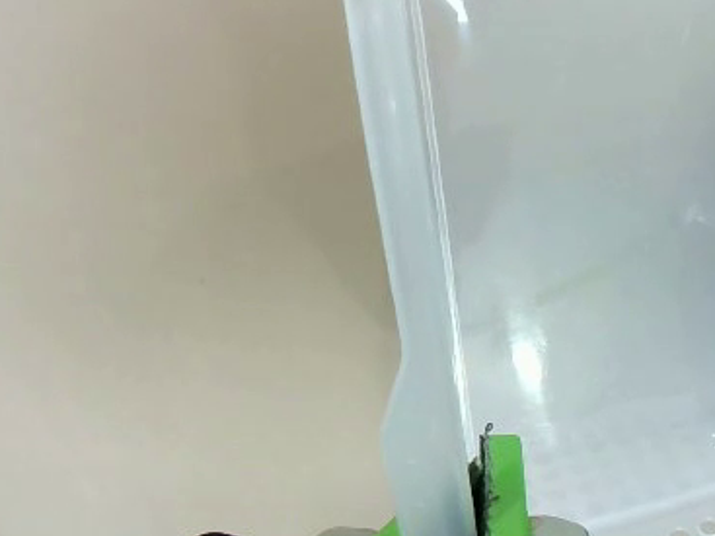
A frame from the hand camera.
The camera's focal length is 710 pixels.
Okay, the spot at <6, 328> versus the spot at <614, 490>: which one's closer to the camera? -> the spot at <614, 490>
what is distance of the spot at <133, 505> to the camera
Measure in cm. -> around 34.0 centimetres
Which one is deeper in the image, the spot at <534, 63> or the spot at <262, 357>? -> the spot at <262, 357>
